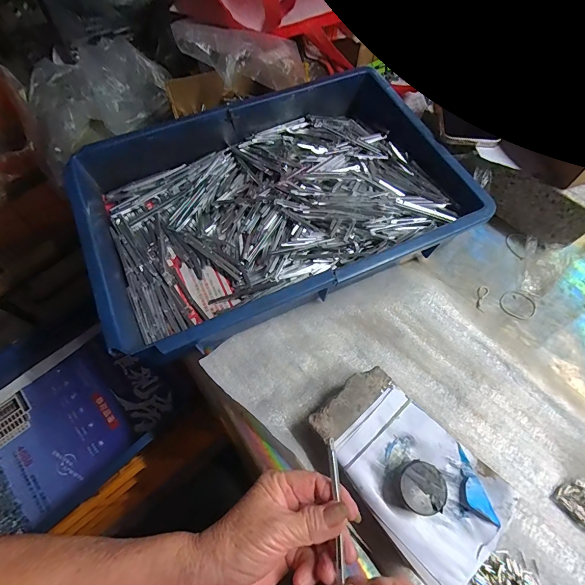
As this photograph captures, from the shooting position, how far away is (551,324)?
0.402 m

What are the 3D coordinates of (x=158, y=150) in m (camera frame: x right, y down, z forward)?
(-0.169, -0.179, 0.436)

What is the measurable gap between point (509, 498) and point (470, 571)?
2.55 inches

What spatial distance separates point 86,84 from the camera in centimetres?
47.9

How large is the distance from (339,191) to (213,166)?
174mm

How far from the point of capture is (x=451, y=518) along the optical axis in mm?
285

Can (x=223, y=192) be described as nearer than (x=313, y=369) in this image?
No

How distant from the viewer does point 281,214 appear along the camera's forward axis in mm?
422

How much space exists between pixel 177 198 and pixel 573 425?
0.514 meters

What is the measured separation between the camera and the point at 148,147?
0.429m

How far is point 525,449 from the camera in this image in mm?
344

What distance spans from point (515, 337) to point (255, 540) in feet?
1.128

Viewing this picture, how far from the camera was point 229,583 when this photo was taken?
22.7cm

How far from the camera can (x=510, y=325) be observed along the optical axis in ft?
1.314

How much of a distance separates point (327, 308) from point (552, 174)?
0.295 m

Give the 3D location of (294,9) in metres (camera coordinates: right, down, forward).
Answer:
(0.003, -0.407, 0.496)

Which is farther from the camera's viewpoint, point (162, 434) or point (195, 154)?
point (162, 434)

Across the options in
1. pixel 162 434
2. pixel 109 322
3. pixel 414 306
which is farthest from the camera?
pixel 162 434

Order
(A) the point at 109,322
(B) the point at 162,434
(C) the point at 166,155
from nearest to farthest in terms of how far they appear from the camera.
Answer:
1. (A) the point at 109,322
2. (C) the point at 166,155
3. (B) the point at 162,434

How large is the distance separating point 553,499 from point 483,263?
0.259 metres

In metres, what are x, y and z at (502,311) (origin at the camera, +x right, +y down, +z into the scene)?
(0.249, 0.023, 0.409)

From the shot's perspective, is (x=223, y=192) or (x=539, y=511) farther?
(x=223, y=192)

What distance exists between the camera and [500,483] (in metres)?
0.290
